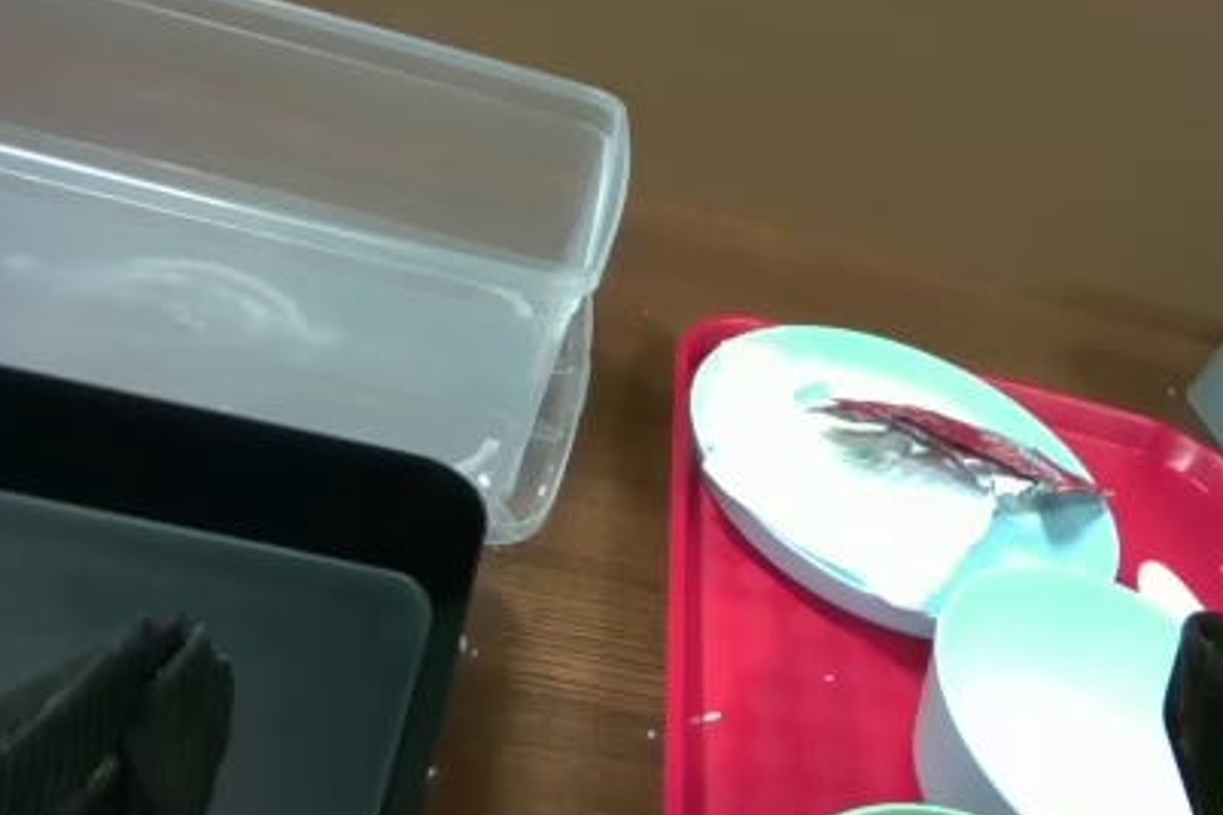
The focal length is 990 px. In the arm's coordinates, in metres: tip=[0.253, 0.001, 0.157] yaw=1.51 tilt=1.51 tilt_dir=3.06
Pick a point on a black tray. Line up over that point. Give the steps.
Black tray: pixel (28, 561)
Going straight down, the gripper lands: below the image
Offset right in the image: about -0.145 m
Offset up in the image: about 0.137 m
Image right, in the arm's axes = (cos(yaw), sin(yaw)) = (cos(1.51), sin(1.51)) = (0.061, 0.998)
Image up, in the arm's axes = (-sin(yaw), cos(yaw)) = (-0.998, 0.061)
Move = offset right * image right + offset up * image up = -0.145 * (0.061, 0.998) + 0.137 * (-0.998, 0.061) = (-0.146, -0.136) m
New position = tip + move = (0.253, 0.001) + (-0.146, -0.136) = (0.107, -0.135) m
Distance to move = sqrt((-0.146)^2 + (-0.136)^2) = 0.200 m
Lined up before moving (within 0.02 m)? 0.200 >= 0.02, so no
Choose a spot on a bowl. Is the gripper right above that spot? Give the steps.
Bowl: pixel (1045, 697)
Going straight down, the gripper lands: below the image
Offset right in the image: about 0.169 m
Offset up in the image: about 0.157 m
Image right, in the arm's axes = (cos(yaw), sin(yaw)) = (cos(1.51), sin(1.51)) = (0.061, 0.998)
Image up, in the arm's axes = (-sin(yaw), cos(yaw)) = (-0.998, 0.061)
Move = offset right * image right + offset up * image up = 0.169 * (0.061, 0.998) + 0.157 * (-0.998, 0.061) = (-0.146, 0.178) m
New position = tip + move = (0.253, 0.001) + (-0.146, 0.178) = (0.107, 0.179) m
Distance to move = sqrt((-0.146)^2 + 0.178^2) = 0.230 m
Lined up (within 0.02 m)? 0.230 >= 0.02, so no
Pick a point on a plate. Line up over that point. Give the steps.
Plate: pixel (786, 451)
Going straight down, the gripper lands: below the image
Offset right in the image: about 0.083 m
Offset up in the image: about 0.254 m
Image right, in the arm's axes = (cos(yaw), sin(yaw)) = (cos(1.51), sin(1.51)) = (0.061, 0.998)
Image up, in the arm's axes = (-sin(yaw), cos(yaw)) = (-0.998, 0.061)
Move = offset right * image right + offset up * image up = 0.083 * (0.061, 0.998) + 0.254 * (-0.998, 0.061) = (-0.248, 0.098) m
New position = tip + move = (0.253, 0.001) + (-0.248, 0.098) = (0.005, 0.099) m
Distance to move = sqrt((-0.248)^2 + 0.098^2) = 0.267 m
Lined up before moving (within 0.02 m)? 0.267 >= 0.02, so no
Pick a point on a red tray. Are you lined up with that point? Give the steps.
Red tray: pixel (713, 716)
Going straight down, the gripper lands: below the image
Offset right in the image: about 0.055 m
Offset up in the image: about 0.132 m
Image right, in the arm's axes = (cos(yaw), sin(yaw)) = (cos(1.51), sin(1.51)) = (0.061, 0.998)
Image up, in the arm's axes = (-sin(yaw), cos(yaw)) = (-0.998, 0.061)
Move = offset right * image right + offset up * image up = 0.055 * (0.061, 0.998) + 0.132 * (-0.998, 0.061) = (-0.128, 0.063) m
New position = tip + move = (0.253, 0.001) + (-0.128, 0.063) = (0.125, 0.064) m
Distance to move = sqrt((-0.128)^2 + 0.063^2) = 0.143 m
Lined up (within 0.02 m)? 0.143 >= 0.02, so no
